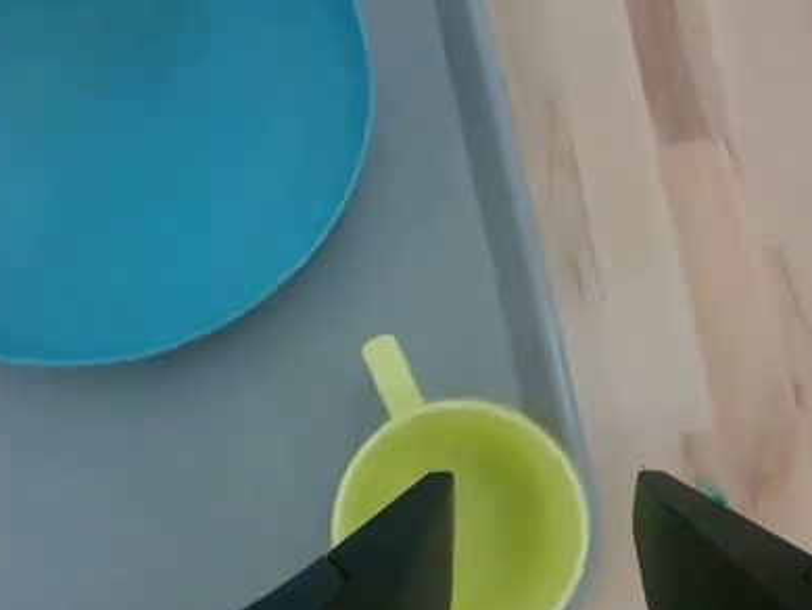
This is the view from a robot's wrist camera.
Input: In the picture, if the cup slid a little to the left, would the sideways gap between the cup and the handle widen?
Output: no
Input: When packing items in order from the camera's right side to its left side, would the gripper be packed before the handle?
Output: yes
